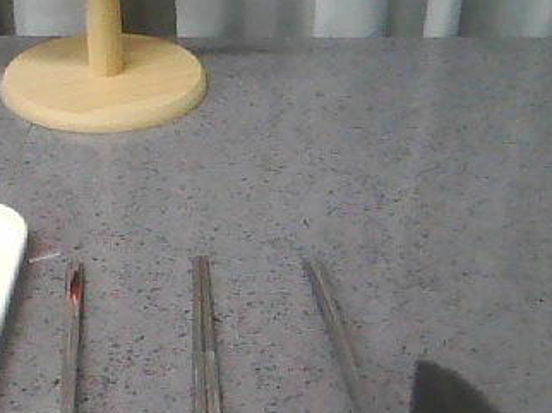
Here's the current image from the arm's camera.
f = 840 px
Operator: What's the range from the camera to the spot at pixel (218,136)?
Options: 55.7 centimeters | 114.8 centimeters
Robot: 55.7 centimeters
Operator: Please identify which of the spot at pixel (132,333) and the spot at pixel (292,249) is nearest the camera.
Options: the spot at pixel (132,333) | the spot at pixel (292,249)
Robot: the spot at pixel (132,333)
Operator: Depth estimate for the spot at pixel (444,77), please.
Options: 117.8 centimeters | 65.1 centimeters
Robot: 65.1 centimeters
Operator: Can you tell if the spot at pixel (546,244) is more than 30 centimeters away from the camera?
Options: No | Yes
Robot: Yes
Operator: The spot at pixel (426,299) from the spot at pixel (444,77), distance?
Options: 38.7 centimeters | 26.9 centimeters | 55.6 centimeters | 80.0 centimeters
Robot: 26.9 centimeters
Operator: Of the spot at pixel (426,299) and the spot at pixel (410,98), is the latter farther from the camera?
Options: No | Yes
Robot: Yes
